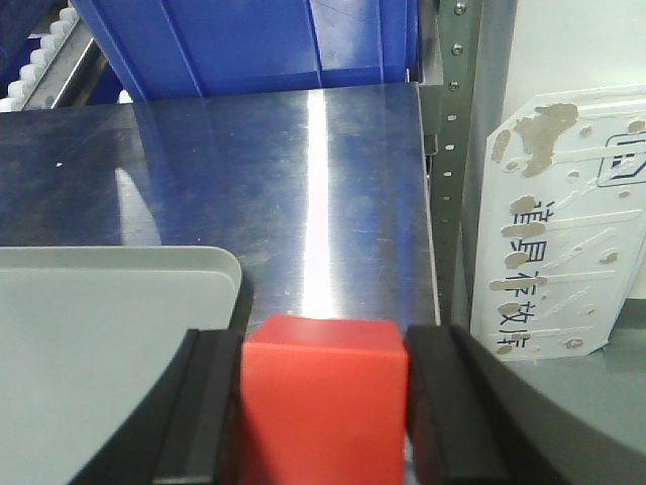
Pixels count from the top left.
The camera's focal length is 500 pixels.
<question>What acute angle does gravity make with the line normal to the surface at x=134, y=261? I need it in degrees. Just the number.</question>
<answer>68</answer>
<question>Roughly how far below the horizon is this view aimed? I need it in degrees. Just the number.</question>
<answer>46</answer>
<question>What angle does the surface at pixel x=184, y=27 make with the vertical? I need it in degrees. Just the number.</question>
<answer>2</answer>
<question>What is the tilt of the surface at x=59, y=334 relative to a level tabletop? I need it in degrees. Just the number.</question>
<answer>4</answer>
